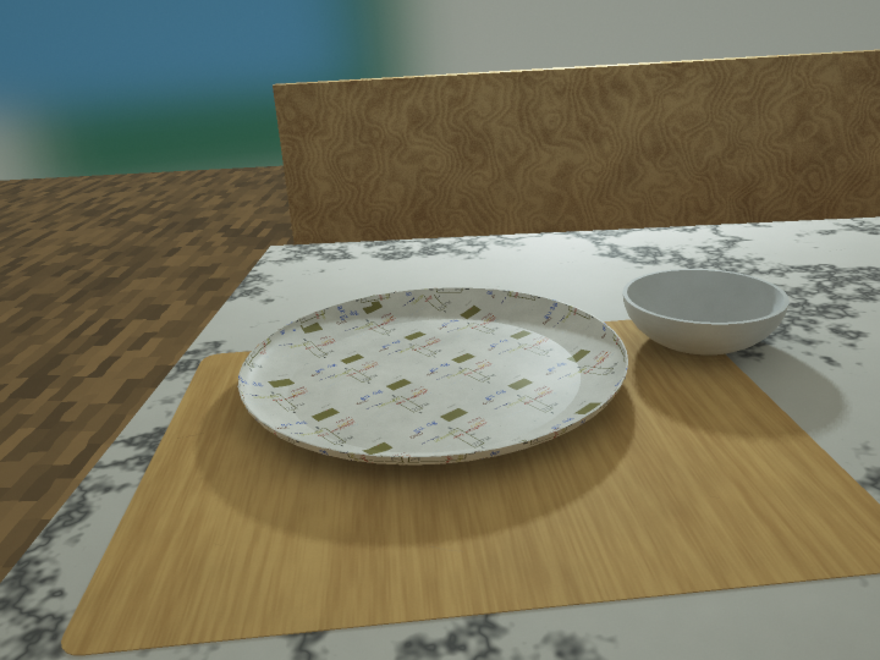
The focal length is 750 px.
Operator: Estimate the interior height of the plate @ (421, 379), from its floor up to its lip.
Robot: Approximately 16 mm.
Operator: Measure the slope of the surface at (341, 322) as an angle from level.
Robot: Approximately 23°.
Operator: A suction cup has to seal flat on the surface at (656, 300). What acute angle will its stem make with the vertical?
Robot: Approximately 53°.
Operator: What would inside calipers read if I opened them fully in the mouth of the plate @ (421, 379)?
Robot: Approximately 258 mm.
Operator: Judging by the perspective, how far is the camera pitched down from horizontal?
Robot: Approximately 23°.
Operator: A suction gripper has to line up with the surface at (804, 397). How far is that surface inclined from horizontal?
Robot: Approximately 0°.
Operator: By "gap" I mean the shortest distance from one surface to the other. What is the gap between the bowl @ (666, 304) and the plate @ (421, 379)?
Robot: Approximately 17 mm.
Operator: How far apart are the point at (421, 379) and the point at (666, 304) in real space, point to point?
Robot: Approximately 209 mm.
